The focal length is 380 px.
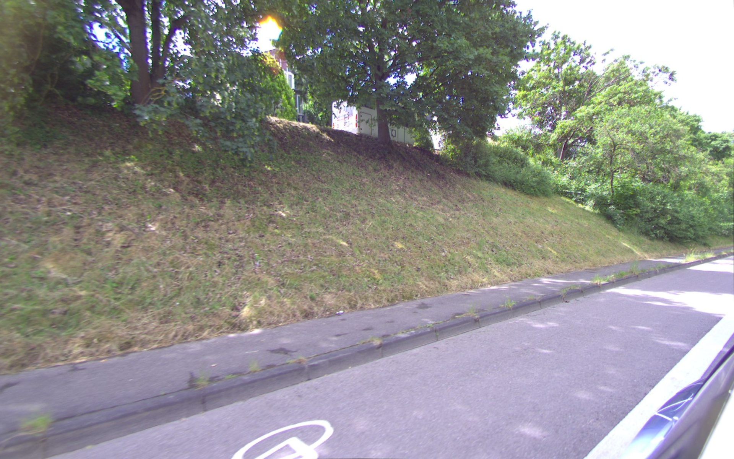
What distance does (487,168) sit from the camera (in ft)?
66.9

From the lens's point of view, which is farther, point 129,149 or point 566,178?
point 566,178

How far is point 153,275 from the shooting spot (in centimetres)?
516

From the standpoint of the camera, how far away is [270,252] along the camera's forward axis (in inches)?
265

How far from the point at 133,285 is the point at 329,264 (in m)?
3.08

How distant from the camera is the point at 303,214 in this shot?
8.70 m

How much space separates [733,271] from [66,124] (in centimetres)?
2020

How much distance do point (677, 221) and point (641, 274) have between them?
15901 mm

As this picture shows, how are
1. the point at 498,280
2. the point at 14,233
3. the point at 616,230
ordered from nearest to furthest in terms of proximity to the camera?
the point at 14,233 < the point at 498,280 < the point at 616,230

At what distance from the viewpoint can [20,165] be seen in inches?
265

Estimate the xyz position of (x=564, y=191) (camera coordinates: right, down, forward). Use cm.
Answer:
(1298, -211, 2438)

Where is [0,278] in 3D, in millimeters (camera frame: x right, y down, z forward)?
(-4245, 601, 4455)

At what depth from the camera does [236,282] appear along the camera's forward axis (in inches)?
222

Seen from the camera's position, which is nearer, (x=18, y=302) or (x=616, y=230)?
(x=18, y=302)

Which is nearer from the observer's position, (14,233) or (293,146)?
(14,233)

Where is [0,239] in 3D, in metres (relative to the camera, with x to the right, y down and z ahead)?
(-4.90, 0.18, 5.14)

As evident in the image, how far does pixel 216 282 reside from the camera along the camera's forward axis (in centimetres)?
551

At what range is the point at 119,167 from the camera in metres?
7.81

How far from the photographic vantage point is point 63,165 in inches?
285

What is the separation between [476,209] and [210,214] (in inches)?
375

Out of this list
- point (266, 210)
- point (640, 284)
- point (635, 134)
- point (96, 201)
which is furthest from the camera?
point (635, 134)

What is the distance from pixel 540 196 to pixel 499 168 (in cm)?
264

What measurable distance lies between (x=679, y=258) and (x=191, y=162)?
18.8 m
